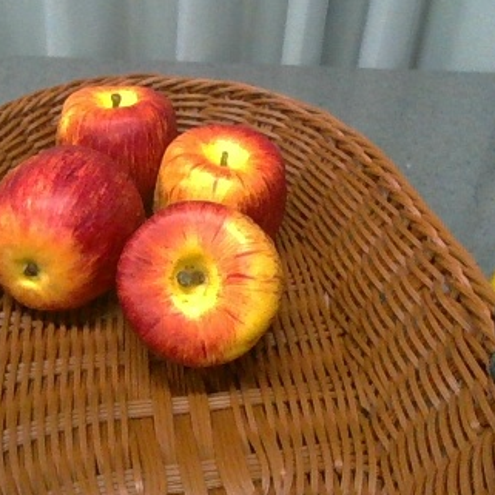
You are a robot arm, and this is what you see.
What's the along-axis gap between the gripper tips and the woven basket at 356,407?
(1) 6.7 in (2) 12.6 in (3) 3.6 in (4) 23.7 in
3

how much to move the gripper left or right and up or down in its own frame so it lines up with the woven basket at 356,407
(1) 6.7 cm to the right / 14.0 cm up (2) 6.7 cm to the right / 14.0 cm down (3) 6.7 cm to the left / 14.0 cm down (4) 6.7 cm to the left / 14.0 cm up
2

